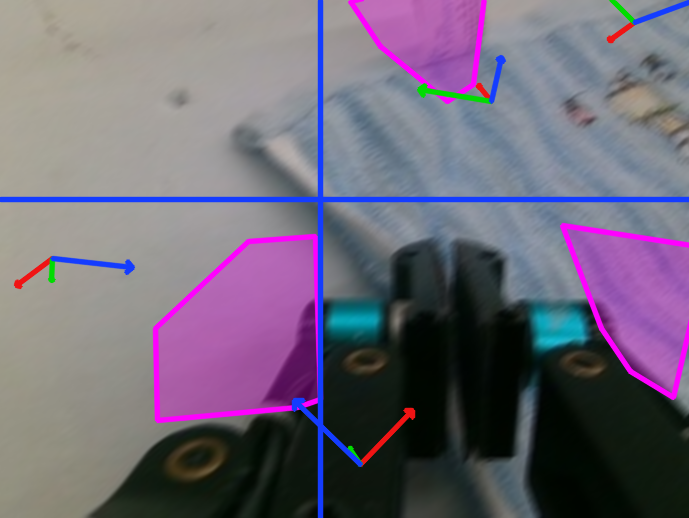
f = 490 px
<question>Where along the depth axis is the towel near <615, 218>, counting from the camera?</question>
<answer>5.3 inches</answer>
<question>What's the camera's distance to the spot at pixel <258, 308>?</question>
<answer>4.4 inches</answer>
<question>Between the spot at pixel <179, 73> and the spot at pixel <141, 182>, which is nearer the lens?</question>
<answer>the spot at pixel <141, 182></answer>
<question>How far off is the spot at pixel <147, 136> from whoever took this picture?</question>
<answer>5.3 inches</answer>
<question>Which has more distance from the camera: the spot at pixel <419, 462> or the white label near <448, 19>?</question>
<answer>the white label near <448, 19></answer>
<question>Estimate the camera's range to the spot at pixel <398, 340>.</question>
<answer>3.1 inches</answer>
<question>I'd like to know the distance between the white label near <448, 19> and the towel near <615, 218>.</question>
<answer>3.2 inches</answer>
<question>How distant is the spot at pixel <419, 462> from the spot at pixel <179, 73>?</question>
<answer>4.9 inches</answer>
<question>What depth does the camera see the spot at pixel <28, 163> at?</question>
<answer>5.0 inches</answer>
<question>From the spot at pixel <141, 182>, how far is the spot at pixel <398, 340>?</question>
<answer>3.2 inches</answer>
